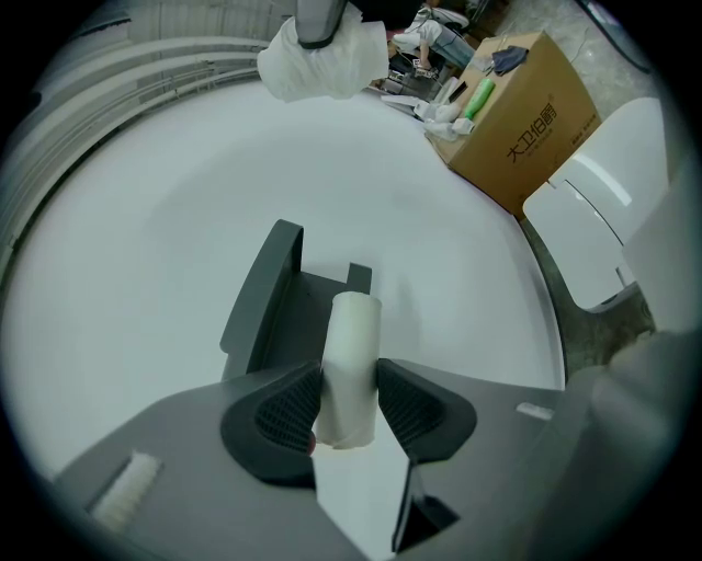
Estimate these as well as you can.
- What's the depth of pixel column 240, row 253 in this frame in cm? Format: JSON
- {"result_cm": 19.7}
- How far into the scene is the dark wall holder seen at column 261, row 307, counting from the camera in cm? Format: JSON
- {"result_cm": 9.3}
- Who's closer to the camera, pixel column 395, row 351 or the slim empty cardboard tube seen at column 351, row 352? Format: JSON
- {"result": "slim empty cardboard tube seen at column 351, row 352"}
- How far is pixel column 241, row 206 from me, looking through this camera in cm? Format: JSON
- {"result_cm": 23.0}
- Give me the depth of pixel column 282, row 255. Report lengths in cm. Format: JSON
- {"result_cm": 11.2}
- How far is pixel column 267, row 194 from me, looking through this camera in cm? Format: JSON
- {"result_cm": 25.6}
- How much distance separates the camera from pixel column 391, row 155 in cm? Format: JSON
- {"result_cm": 48.3}
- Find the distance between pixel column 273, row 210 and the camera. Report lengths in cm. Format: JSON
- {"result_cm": 24.3}
